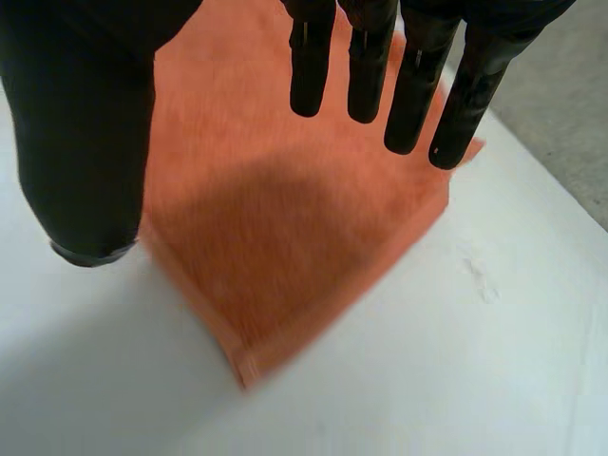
- the surface at 437,201 distance to camera: 30.4 cm
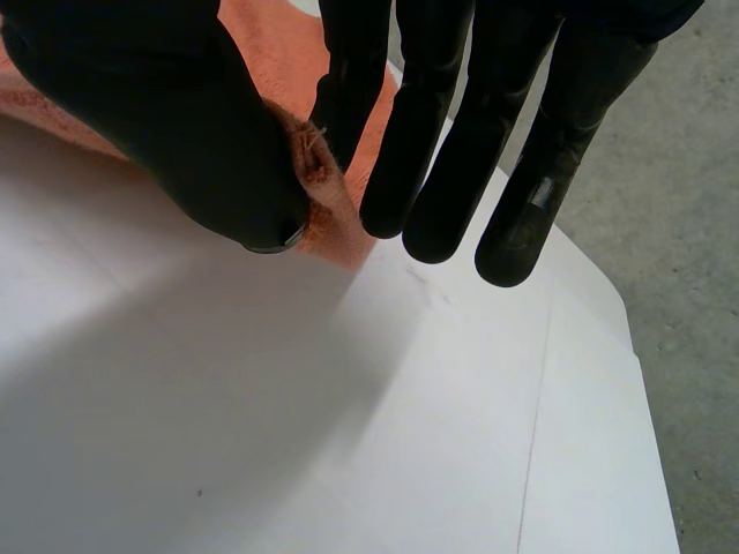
- the surface at 416,369 distance to camera: 23.2 cm
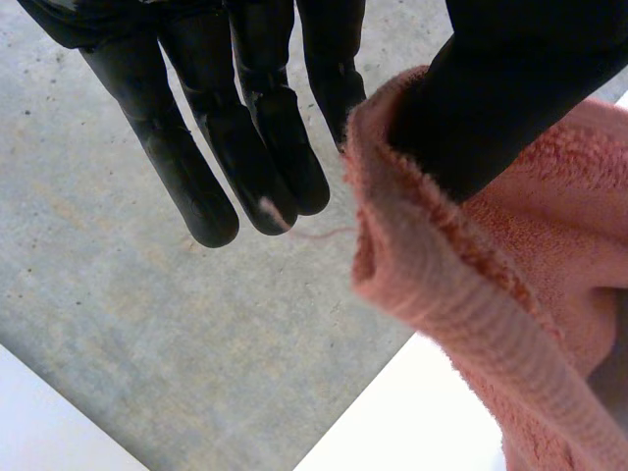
- the surface at 156,402 distance to camera: 65.3 cm
